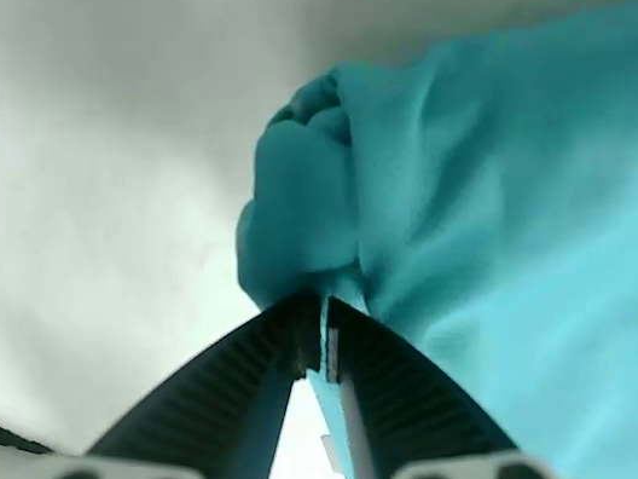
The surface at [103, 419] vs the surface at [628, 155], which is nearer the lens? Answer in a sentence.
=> Between the surface at [103, 419] and the surface at [628, 155], the one more in the foreground is the surface at [628, 155].
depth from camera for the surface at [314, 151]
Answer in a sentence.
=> From where the picture was taken, the surface at [314, 151] is about 124 mm away.
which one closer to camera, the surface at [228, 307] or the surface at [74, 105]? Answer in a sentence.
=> Comparing the surface at [228, 307] and the surface at [74, 105], the smaller distance from the camera belongs to the surface at [74, 105].
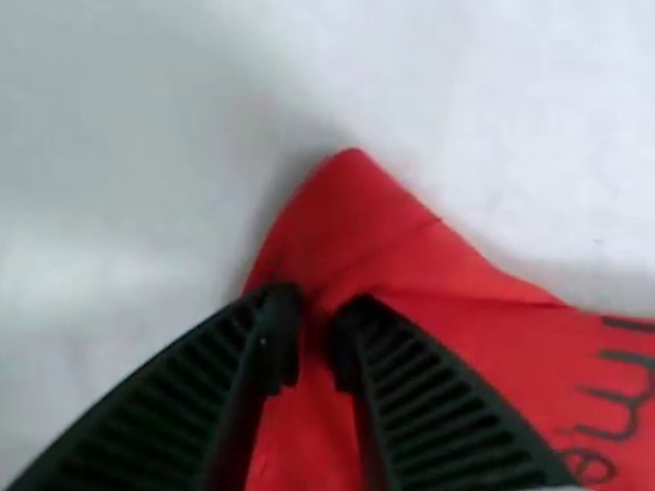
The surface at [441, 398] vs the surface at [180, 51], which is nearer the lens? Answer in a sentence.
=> Between the surface at [441, 398] and the surface at [180, 51], the one more in the foreground is the surface at [441, 398].
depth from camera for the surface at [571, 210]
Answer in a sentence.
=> From where the picture was taken, the surface at [571, 210] is about 140 mm away.
